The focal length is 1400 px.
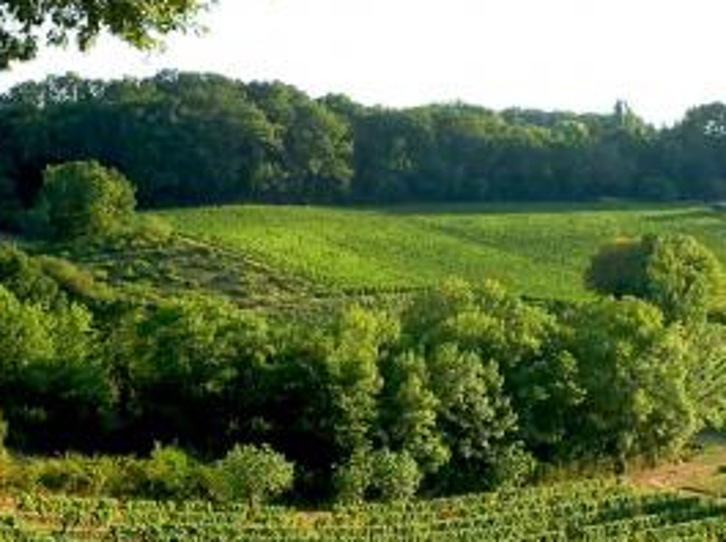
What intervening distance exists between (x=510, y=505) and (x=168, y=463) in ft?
42.8

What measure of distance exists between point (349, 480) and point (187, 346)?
958 centimetres

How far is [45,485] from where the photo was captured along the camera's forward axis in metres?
50.7

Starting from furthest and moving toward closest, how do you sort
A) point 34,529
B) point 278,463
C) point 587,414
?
point 587,414
point 278,463
point 34,529

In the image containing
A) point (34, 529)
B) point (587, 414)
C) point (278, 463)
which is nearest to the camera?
point (34, 529)

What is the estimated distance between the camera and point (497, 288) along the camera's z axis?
236 ft

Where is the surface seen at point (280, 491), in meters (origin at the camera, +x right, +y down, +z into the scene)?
(-3.28, 8.74, 55.66)

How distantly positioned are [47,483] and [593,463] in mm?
25549

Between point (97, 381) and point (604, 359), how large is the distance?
2294 cm

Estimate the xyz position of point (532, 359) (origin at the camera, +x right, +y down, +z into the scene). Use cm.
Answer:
(777, 411, 6604)

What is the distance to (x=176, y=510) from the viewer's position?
155 feet

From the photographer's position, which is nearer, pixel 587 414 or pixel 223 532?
pixel 223 532

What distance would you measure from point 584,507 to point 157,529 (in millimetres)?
17633

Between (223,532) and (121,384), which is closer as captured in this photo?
(223,532)

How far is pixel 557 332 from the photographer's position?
67477 mm

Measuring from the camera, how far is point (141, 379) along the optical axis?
59.8 m

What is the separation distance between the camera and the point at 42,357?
5957 cm

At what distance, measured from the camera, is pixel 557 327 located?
68.0 m

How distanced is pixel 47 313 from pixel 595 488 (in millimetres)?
25691

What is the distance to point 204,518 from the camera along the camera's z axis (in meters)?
46.1

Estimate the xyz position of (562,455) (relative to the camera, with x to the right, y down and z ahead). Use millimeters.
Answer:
(8901, 8311, 64401)

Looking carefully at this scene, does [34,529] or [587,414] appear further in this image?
[587,414]

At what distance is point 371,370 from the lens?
2335 inches
